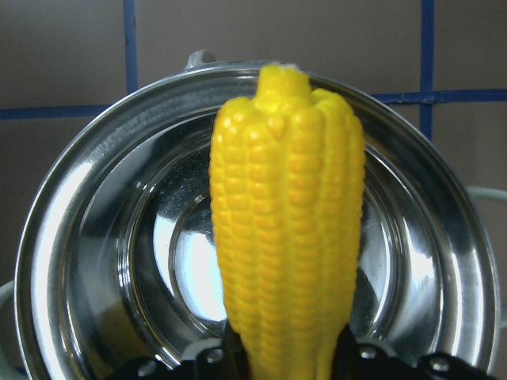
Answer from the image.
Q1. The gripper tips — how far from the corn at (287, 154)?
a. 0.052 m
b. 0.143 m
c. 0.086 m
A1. c. 0.086 m

